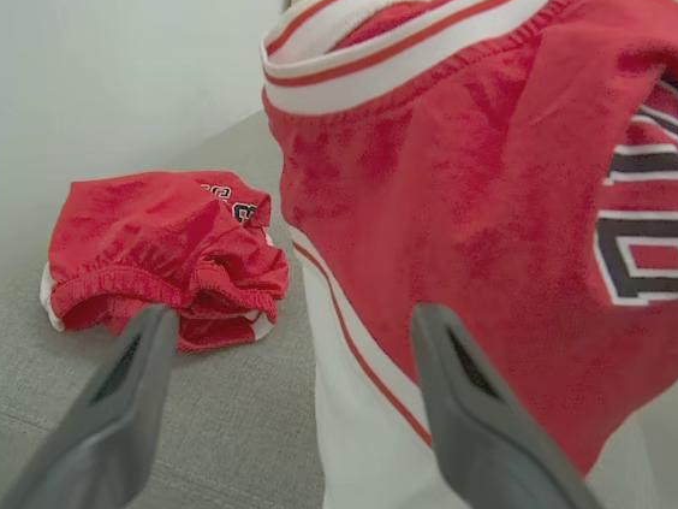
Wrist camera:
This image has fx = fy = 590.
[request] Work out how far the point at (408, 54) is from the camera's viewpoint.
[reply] 18 centimetres.
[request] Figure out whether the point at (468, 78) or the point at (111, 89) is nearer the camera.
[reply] The point at (468, 78).
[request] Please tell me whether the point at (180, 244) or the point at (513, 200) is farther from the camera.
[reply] The point at (180, 244).
